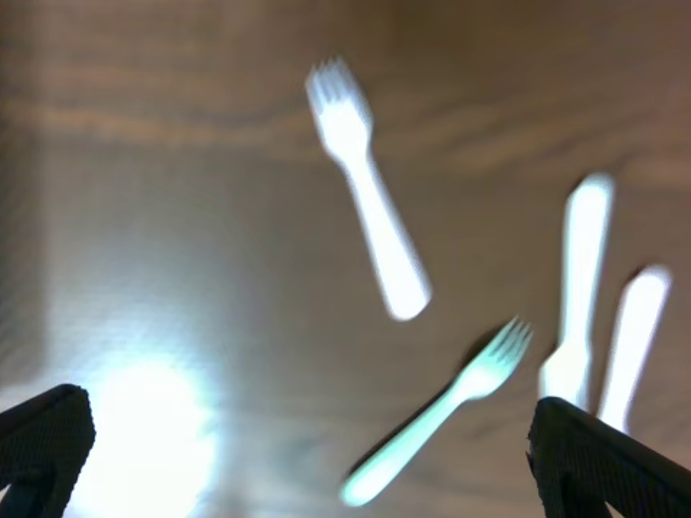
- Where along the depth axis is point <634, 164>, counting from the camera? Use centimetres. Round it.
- 31 cm
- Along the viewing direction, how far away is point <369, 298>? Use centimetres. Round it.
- 30 cm
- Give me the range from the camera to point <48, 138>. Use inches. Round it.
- 10 in
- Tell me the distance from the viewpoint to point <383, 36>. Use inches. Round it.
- 11 in
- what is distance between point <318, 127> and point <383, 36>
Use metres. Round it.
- 0.06 m
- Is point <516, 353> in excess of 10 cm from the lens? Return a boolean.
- true
